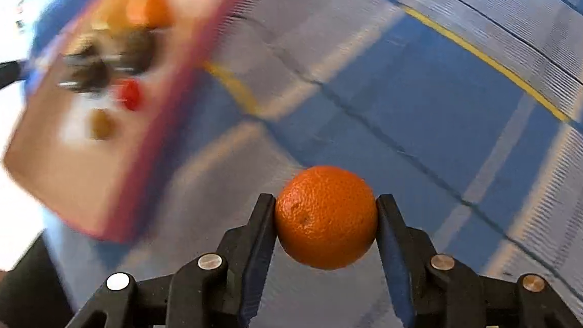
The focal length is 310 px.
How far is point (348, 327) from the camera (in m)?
0.142
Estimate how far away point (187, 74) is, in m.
0.214
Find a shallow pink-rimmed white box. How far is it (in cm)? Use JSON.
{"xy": [92, 182], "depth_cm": 19.0}
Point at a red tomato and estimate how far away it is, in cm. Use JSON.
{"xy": [128, 94], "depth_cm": 20.3}
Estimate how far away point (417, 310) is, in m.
0.064
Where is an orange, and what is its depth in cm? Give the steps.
Pixel: (324, 209)
Endpoints: (274, 217), (377, 217)
Span in pixels = 377 − 274 = 103 px
True span ≈ 3.6 cm
Distance = focal length × true span ÷ span in pixels = 310 × 3.6 ÷ 103 = 10.8 cm
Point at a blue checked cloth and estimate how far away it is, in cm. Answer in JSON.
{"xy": [398, 48], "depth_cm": 23.4}
